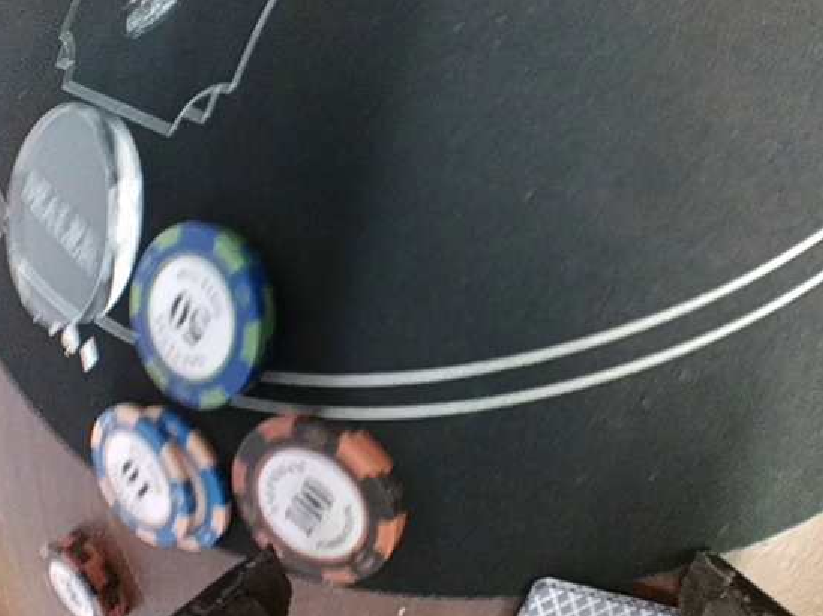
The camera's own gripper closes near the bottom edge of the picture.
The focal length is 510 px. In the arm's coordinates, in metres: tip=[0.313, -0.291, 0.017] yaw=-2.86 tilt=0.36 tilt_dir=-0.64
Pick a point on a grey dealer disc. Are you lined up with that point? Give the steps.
Grey dealer disc: pixel (77, 176)
Where the gripper would land: (490, 569)
Gap right in the image: about -0.106 m
Gap up in the image: about 0.089 m
Image right, in the arm's axes = (cos(yaw), sin(yaw)) = (cos(-2.86), sin(-2.86)) = (-0.961, -0.278)
Image up, in the arm's axes = (-sin(yaw), cos(yaw)) = (0.278, -0.961)
Move = gap right * image right + gap up * image up = -0.106 * (-0.961, -0.278) + 0.089 * (0.278, -0.961) = (0.127, -0.056) m
Target = tip + move = (0.313, -0.291) + (0.127, -0.056) = (0.440, -0.347) m
Length of the move = sqrt(0.127^2 + (-0.056)^2) = 0.139 m
Lined up (within 0.02 m)? 0.139 >= 0.02, so no
